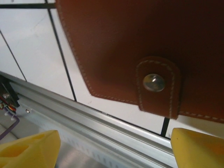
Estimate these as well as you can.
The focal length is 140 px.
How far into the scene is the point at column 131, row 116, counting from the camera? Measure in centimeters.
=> Roughly 12.6cm.
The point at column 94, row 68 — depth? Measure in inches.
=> Approximately 3.5in.
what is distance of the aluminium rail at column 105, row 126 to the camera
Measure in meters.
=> The depth is 0.156m.
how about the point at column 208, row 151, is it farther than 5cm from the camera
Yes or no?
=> yes
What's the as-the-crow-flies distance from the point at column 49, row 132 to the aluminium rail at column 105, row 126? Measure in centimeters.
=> My estimate is 8.0cm.
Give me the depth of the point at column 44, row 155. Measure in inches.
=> Looks like 2.9in.
